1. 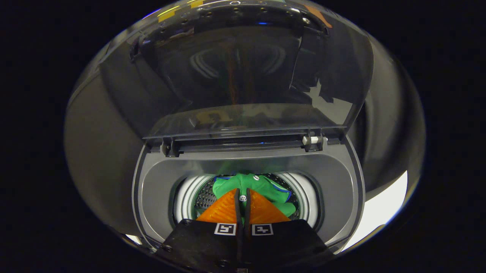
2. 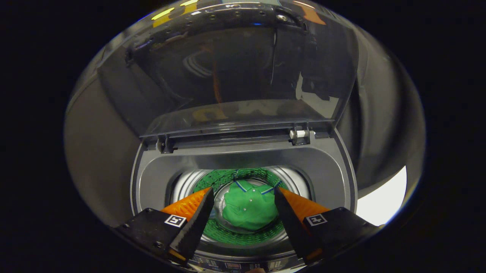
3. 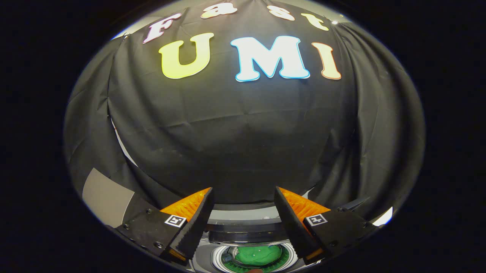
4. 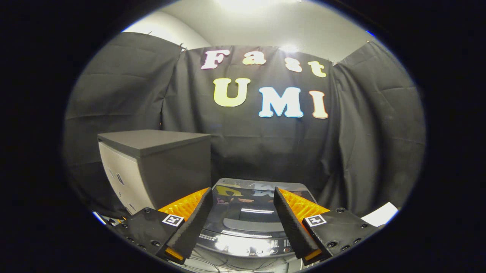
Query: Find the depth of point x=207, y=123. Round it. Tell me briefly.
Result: Looks like 38in.
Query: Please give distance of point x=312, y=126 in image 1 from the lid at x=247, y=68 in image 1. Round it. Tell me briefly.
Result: That's roughly 5in.
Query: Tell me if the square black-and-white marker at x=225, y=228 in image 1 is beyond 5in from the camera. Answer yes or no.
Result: No.
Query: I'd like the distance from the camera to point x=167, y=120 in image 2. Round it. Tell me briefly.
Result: 6in.
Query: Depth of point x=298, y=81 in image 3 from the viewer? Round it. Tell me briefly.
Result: Approximately 20in.
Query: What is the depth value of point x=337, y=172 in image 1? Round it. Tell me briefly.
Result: Looks like 6in.
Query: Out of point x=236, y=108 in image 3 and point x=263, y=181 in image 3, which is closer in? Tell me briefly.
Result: I'd say point x=236, y=108 in image 3.
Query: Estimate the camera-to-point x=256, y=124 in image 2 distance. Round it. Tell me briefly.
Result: It's about 7in away.
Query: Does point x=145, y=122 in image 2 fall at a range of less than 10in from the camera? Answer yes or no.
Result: Yes.
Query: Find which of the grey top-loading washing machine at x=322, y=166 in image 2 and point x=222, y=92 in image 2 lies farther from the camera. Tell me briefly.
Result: My answer is the grey top-loading washing machine at x=322, y=166 in image 2.
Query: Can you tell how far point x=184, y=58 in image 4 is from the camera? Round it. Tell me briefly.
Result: About 36in.
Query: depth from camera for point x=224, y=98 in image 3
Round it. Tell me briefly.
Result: About 22in from the camera.
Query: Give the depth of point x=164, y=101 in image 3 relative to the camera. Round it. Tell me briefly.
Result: About 21in.
